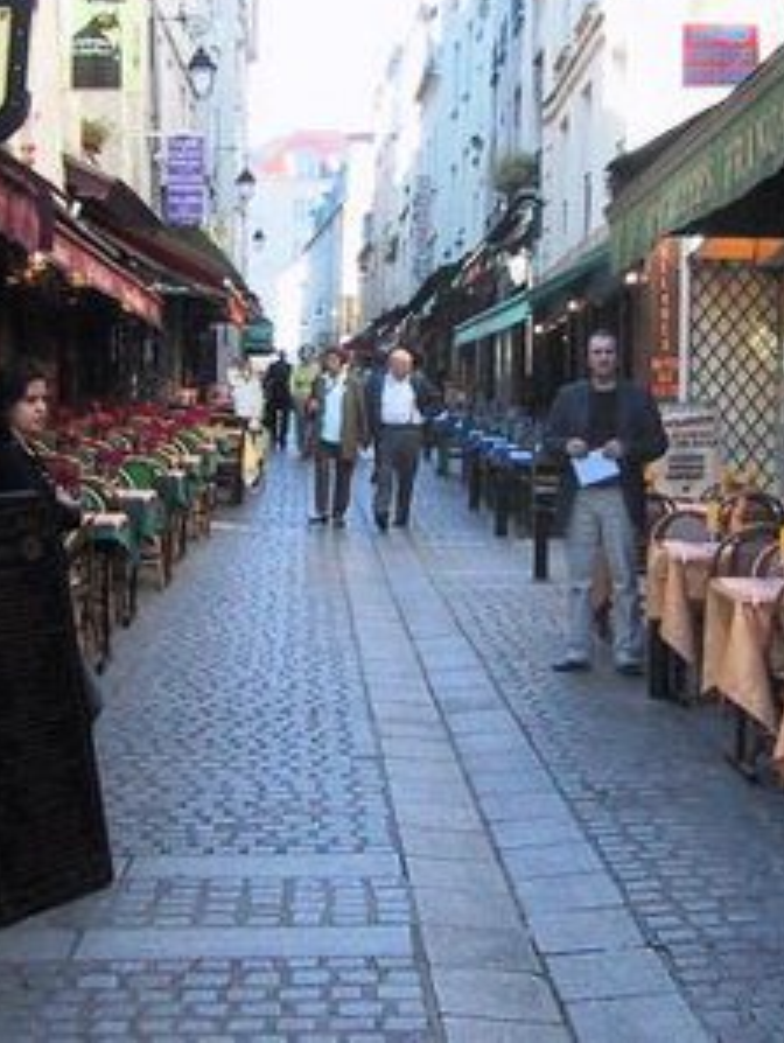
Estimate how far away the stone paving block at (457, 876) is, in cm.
637.9
